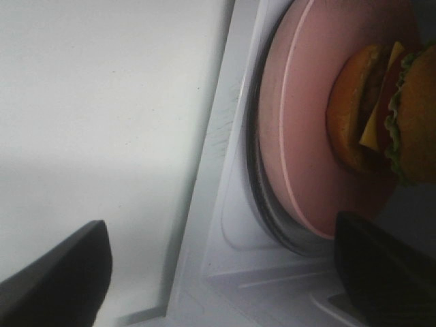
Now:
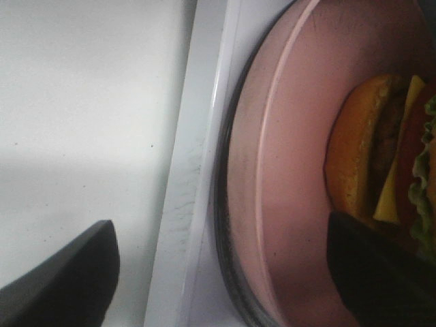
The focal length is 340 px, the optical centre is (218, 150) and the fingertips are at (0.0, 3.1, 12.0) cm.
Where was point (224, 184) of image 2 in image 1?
[256, 107]
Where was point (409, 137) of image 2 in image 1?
[388, 84]
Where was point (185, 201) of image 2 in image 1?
[225, 122]
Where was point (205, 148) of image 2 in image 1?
[242, 84]
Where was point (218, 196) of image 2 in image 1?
[249, 120]
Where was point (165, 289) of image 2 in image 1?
[206, 186]
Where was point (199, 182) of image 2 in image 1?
[237, 108]
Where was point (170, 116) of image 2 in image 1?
[212, 67]
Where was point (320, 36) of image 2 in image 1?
[329, 9]
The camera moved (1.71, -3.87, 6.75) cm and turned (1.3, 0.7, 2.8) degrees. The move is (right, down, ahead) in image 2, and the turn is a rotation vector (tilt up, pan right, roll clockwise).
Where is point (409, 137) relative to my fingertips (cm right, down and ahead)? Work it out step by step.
In image 1: (388, 84)
Lens distortion: small
Without the rotation = (388, 84) rotated by (-1.3, -0.7, -2.8) degrees = (379, 84)
Disparity in y = 84 - 137 = -53 px
Pixels from centre = 84 - 150 = -66 px
Depth = (focal length * move down - pixels from centre * move ahead) / disparity = (340 * (-3.87) - (-66) * 6.75) / (-53) = (-1315.8 - (-445.5)) / (-53) = -870.3 / (-53) = 16.4 cm
Right of the camera = (x - centre x) * depth / focal length = (409 - 218) * 16.4 / 340 = 9.2 cm
Down from the camera = (y - centre y) * depth / focal length = (137 - 150) * 16.4 / 340 = -0.6 cm
From the fingertips = (right, down, depth) - fingertips = (9.2, -0.6, 16.4) - (0.0, 3.1, 12.0) = (9.2, -3.7, 4.4) cm
Is that point where the fingertips would close? no
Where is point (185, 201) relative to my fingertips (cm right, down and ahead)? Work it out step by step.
In image 1: (225, 122)
Lens distortion: small
Without the rotation = (225, 122) rotated by (-1.3, -0.7, -2.8) degrees = (220, 130)
Disparity in y = 130 - 201 = -71 px
Pixels from centre = 130 - 150 = -20 px
Depth = (focal length * move down - pixels from centre * move ahead) / disparity = (340 * (-3.87) - (-20) * 6.75) / (-71) = (-1315.8 - (-135)) / (-71) = -1180.8 / (-71) = 16.6 cm
Right of the camera = (x - centre x) * depth / focal length = (185 - 218) * 16.6 / 340 = -1.6 cm
Down from the camera = (y - centre y) * depth / focal length = (201 - 150) * 16.6 / 340 = 2.5 cm
From the fingertips = (right, down, depth) - fingertips = (-1.6, 2.5, 16.6) - (0.0, 3.1, 12.0) = (-1.6, -0.6, 4.6) cm
Is that point where the fingertips would close? no
